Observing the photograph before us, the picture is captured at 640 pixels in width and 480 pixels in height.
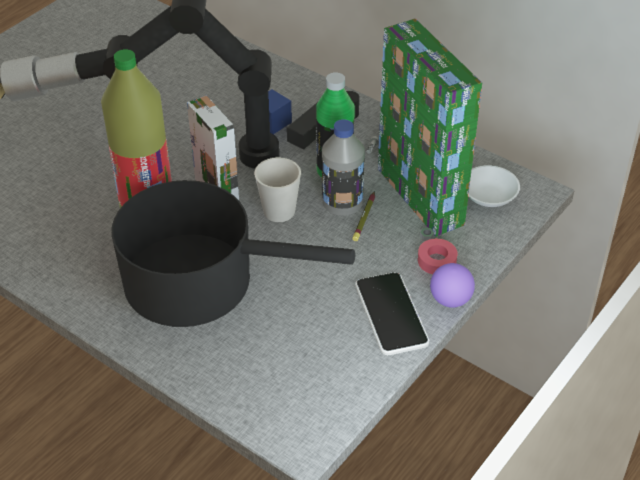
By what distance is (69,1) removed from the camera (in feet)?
7.43

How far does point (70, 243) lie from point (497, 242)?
26.71 inches

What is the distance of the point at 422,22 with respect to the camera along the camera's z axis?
2.15m

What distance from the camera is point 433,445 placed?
252.3 centimetres

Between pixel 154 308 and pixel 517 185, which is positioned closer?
pixel 154 308

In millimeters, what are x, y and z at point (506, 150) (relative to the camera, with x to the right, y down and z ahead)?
(369, -177, 2212)

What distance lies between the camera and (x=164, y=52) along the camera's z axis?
2.14 metres

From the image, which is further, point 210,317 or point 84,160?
point 84,160

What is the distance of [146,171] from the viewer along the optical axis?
170.6cm

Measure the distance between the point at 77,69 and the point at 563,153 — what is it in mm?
924

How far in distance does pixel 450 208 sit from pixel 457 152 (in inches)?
4.51

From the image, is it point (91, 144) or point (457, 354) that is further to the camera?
point (457, 354)

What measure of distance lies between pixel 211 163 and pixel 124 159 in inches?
5.69

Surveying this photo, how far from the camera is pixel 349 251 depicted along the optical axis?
1.56 metres

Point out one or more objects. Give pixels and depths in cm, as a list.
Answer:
- cup (278, 187): 174.2 cm
- phone (391, 313): 165.7 cm

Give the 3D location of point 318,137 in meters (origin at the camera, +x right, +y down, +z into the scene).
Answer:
(-0.002, -0.168, 1.831)

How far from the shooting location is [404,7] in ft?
7.09

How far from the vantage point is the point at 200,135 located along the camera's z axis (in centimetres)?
175.5
